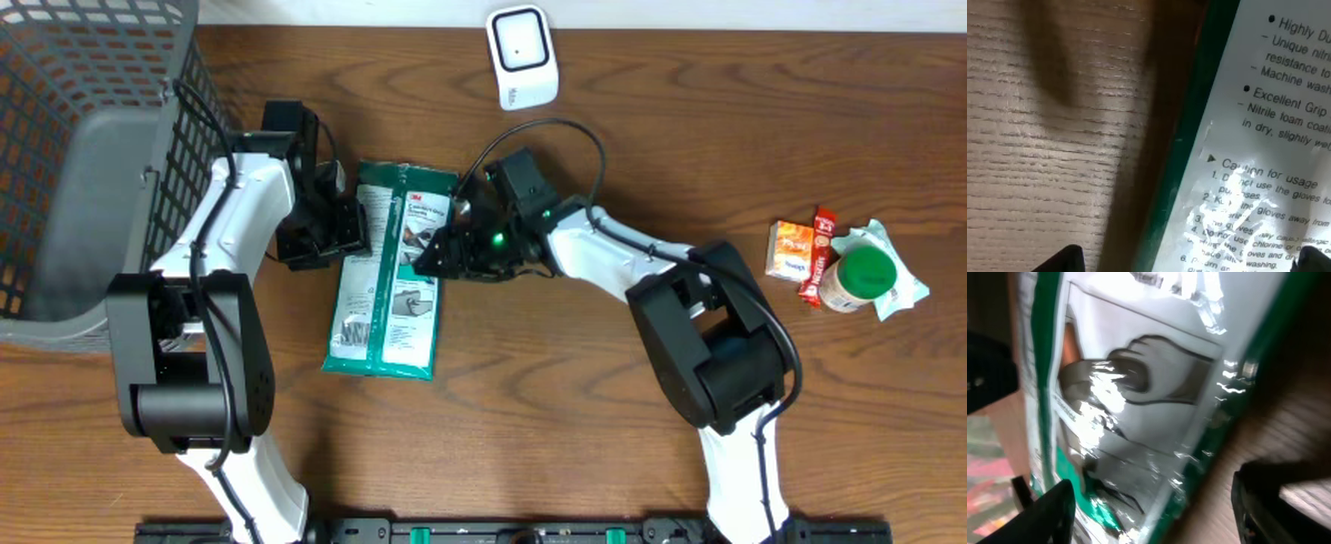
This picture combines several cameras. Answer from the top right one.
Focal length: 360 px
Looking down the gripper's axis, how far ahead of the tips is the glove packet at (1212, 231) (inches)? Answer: 0.6 in
